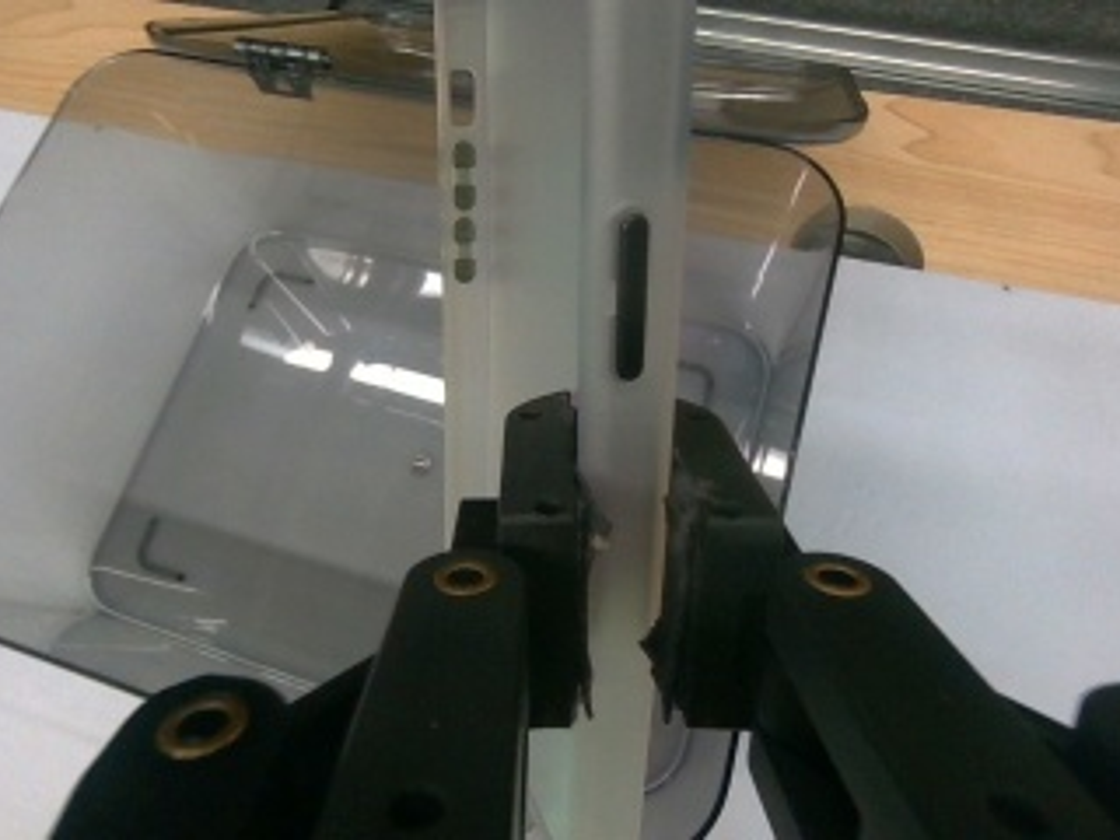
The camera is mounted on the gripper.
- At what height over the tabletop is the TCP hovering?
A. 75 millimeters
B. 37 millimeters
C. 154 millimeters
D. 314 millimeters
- C. 154 millimeters
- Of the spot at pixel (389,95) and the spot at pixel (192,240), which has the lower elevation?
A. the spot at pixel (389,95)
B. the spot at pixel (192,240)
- B. the spot at pixel (192,240)
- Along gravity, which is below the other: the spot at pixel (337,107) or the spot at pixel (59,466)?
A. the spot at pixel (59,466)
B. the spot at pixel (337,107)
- A. the spot at pixel (59,466)
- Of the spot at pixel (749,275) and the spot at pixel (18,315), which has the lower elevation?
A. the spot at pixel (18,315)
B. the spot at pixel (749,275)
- B. the spot at pixel (749,275)
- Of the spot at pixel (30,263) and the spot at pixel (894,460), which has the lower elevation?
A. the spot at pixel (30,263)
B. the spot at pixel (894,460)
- B. the spot at pixel (894,460)
